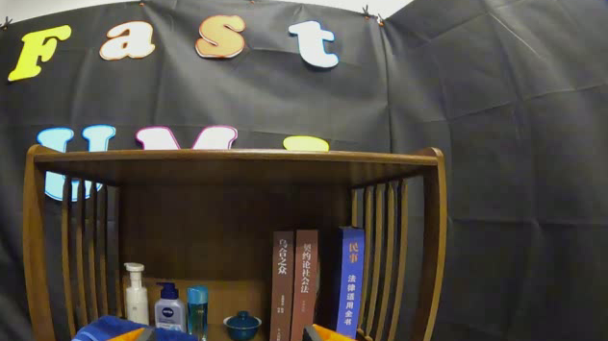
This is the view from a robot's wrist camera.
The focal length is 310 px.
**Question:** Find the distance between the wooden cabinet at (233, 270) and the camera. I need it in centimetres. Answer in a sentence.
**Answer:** The depth of the wooden cabinet at (233, 270) is 66.2 centimetres.

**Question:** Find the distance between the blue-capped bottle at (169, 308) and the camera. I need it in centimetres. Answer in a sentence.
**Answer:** The depth of the blue-capped bottle at (169, 308) is 51.7 centimetres.

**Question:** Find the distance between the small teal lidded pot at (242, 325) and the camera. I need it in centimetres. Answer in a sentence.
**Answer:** The depth of the small teal lidded pot at (242, 325) is 53.4 centimetres.

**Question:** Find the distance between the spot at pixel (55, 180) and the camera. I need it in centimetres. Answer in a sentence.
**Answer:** The depth of the spot at pixel (55, 180) is 82.1 centimetres.

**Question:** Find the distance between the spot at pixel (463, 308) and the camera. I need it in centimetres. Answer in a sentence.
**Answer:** The depth of the spot at pixel (463, 308) is 82.8 centimetres.

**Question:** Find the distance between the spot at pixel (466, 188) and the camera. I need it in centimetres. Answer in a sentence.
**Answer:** The depth of the spot at pixel (466, 188) is 94.1 centimetres.

